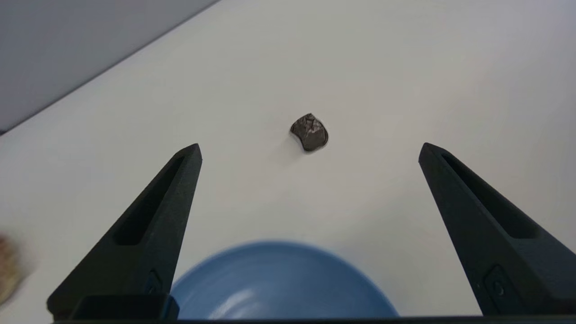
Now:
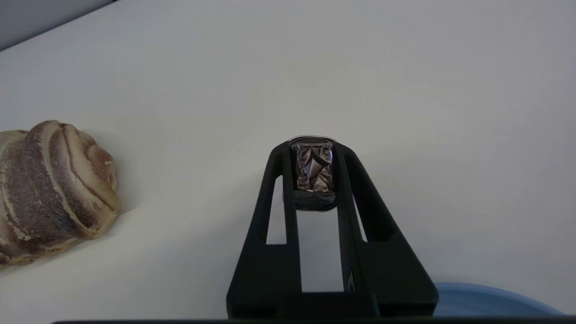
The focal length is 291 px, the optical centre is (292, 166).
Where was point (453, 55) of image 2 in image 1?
[238, 114]
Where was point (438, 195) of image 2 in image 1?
[245, 200]
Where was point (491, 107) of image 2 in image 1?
[267, 139]
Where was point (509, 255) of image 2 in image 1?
[295, 224]
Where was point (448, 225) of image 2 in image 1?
[255, 217]
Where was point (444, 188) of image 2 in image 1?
[248, 195]
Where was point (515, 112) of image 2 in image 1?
[281, 138]
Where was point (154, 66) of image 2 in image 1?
[41, 170]
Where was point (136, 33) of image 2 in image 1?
[24, 152]
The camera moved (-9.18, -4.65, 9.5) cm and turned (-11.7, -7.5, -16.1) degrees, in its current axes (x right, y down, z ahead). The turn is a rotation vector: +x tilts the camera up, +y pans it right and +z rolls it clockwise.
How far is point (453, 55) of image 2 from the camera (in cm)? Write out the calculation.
In image 1: (238, 114)
Lens distortion: small
Without the rotation = (238, 114) rotated by (11.7, 7.5, 16.1) degrees = (300, 43)
Disparity in x = 300 - 453 = -153 px
Pixels from centre = 300 - 292 = 8 px
Depth = (focal length * move right - pixels from centre * move ahead) / disparity = (291 * (-9.18) - 8 * 9.5) / (-153) = (-2671.38 - 76) / (-153) = -2747.38 / (-153) = 18.0 cm
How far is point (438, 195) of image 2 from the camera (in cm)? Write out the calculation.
In image 1: (245, 200)
Lens distortion: small
Without the rotation = (245, 200) rotated by (11.7, 7.5, 16.1) degrees = (284, 132)
Disparity in x = 284 - 438 = -154 px
Pixels from centre = 284 - 292 = -8 px
Depth = (focal length * move right - pixels from centre * move ahead) / disparity = (291 * (-9.18) - (-8) * 9.5) / (-154) = (-2671.38 - (-76)) / (-154) = -2595.38 / (-154) = 16.9 cm
